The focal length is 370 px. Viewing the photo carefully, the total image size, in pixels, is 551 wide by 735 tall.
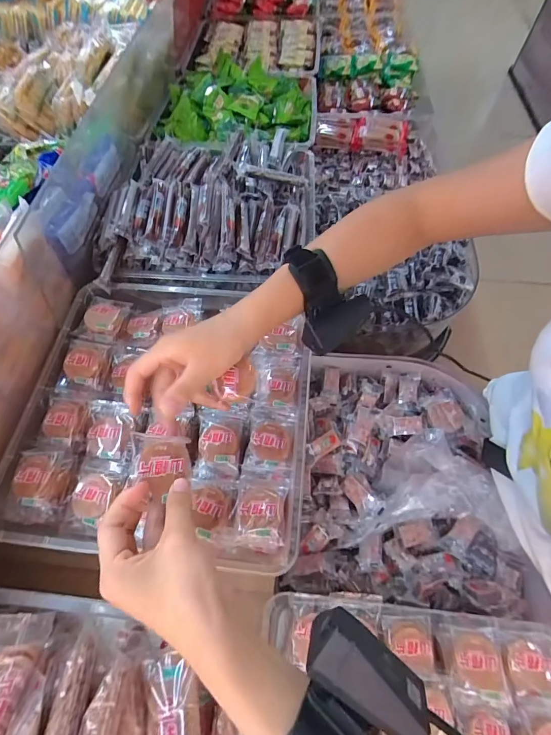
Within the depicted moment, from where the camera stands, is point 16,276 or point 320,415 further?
point 320,415

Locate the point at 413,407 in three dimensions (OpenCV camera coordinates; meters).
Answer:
(0.190, 0.053, 0.521)

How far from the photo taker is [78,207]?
44.6 cm

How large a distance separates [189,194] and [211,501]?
40.7 cm

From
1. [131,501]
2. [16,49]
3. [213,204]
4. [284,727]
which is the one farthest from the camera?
[16,49]

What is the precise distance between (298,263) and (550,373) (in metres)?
0.209

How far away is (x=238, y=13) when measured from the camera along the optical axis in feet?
2.964

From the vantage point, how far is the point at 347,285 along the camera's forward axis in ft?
1.177

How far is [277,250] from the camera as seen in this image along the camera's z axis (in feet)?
1.573

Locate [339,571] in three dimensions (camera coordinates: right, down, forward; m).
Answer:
(0.070, 0.225, 0.425)

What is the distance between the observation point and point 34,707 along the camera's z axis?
0.864 feet

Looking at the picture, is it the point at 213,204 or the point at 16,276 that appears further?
the point at 213,204

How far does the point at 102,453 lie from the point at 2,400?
0.366 feet

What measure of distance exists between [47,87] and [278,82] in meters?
0.456

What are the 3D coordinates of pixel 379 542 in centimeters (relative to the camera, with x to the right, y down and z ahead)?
(12.1, 20.3, 44.6)

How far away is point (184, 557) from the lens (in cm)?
23.9

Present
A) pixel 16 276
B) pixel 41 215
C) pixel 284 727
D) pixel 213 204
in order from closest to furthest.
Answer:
1. pixel 284 727
2. pixel 16 276
3. pixel 41 215
4. pixel 213 204

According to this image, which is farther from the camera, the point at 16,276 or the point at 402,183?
the point at 402,183

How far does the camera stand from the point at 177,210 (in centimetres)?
49.3

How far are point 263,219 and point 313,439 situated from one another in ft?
1.012

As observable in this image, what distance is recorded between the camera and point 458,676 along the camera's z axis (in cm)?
36.6

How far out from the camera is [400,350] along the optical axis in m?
0.651

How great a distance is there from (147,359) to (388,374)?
0.371 meters
